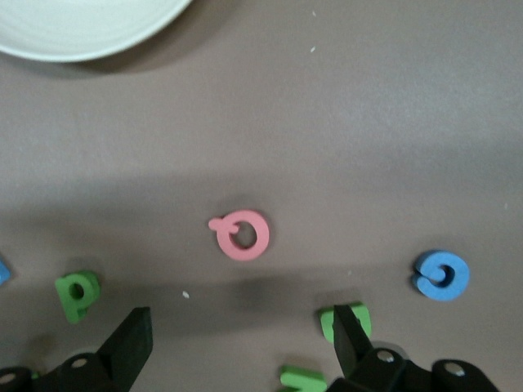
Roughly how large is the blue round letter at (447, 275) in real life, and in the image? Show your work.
Actual span ~ 3.3 cm
Edges: (413, 275), (469, 275)
Span in the image = 469 - 413 = 56 px
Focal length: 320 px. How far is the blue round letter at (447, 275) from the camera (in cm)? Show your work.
Depth = focal length * actual span / span in the image = 320 * 3.3 / 56 = 18.9 cm
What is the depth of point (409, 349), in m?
0.213
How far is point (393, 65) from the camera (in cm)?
18.9
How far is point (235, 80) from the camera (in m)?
0.194
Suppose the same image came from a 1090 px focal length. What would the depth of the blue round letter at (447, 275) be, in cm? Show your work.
Depth = focal length * actual span / span in the image = 1090 * 3.3 / 56 = 64.2 cm
